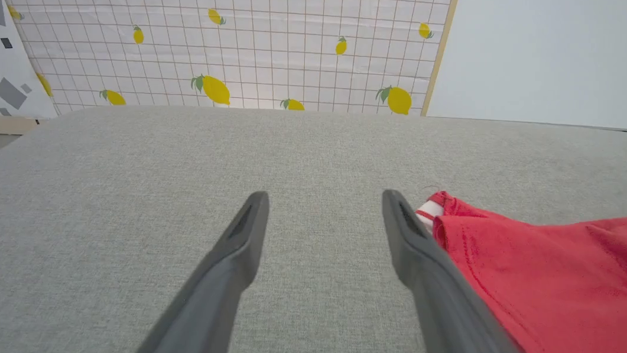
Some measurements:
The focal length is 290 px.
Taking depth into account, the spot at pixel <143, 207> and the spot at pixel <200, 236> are 66 millimeters apart.
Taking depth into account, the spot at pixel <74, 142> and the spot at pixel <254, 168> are 234 millimeters apart.
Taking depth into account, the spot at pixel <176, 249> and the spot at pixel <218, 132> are 187 millimeters apart.
